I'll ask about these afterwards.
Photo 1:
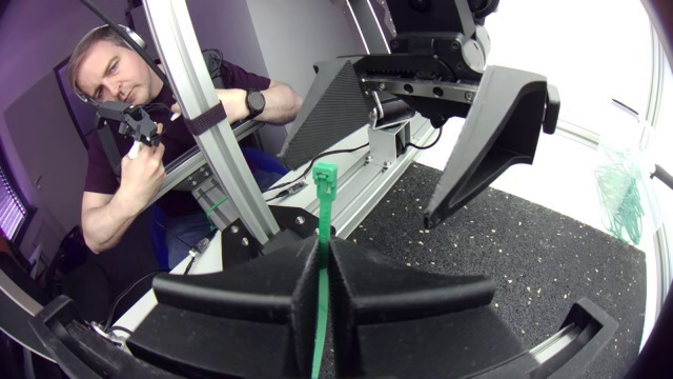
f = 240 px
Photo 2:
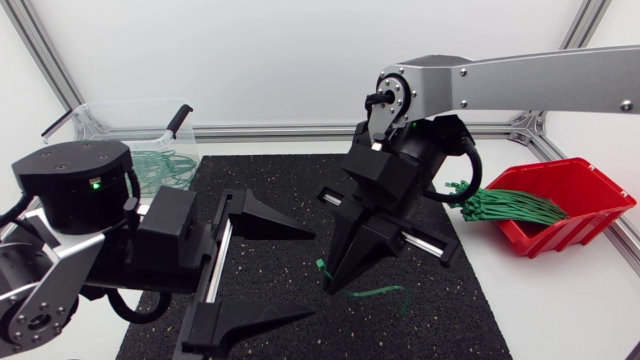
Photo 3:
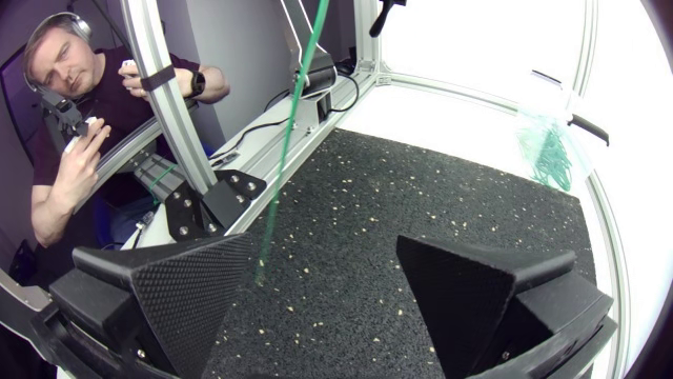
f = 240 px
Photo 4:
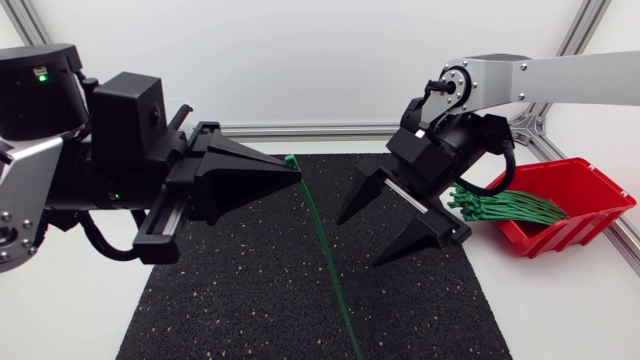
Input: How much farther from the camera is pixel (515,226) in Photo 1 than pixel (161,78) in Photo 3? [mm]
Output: 94 mm
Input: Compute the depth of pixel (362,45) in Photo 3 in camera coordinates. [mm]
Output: 691 mm
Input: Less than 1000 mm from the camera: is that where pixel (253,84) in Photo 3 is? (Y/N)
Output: N
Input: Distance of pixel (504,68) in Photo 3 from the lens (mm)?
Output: 534 mm
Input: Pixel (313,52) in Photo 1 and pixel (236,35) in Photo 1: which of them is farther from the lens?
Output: Pixel (313,52) in Photo 1
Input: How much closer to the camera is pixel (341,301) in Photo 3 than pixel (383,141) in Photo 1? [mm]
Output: 169 mm
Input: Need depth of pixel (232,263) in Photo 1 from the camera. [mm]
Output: 308 mm
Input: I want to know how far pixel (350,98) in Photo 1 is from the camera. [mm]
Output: 147 mm
